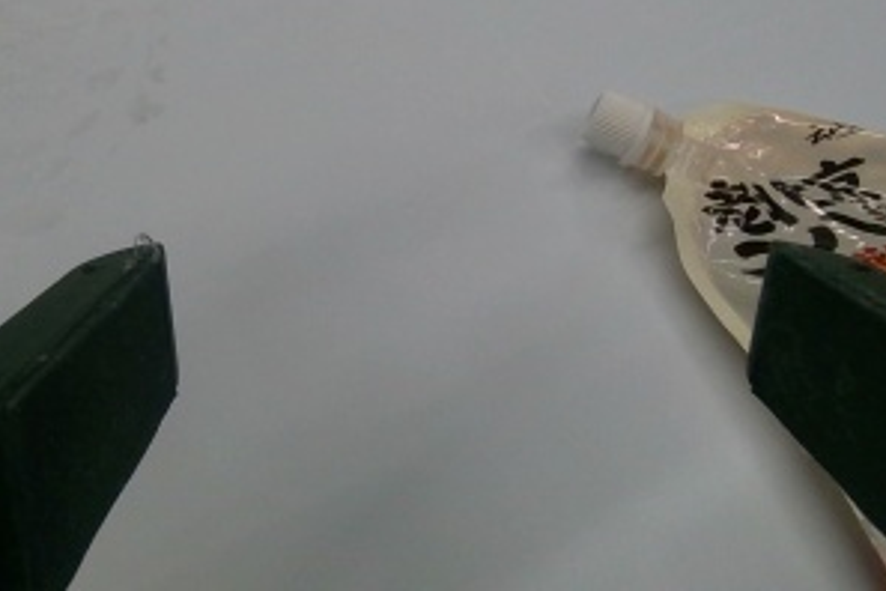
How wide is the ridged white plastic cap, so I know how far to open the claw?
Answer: The real width of the ridged white plastic cap is roughly 1.8 cm.
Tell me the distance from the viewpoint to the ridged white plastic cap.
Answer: The ridged white plastic cap has a depth from the camera of 19.6 cm.
